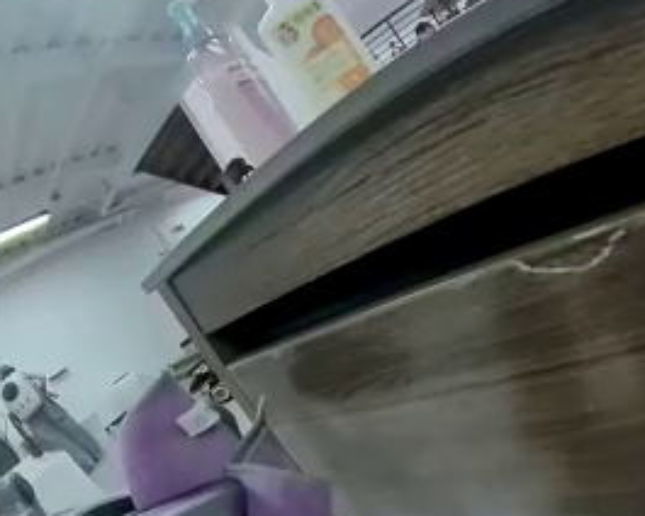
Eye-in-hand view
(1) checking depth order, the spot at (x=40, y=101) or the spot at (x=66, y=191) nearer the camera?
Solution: Going with the spot at (x=40, y=101).
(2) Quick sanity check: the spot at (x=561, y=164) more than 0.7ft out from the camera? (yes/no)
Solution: No.
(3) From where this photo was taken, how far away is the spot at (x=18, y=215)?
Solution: The camera is 11.0ft from the spot at (x=18, y=215).
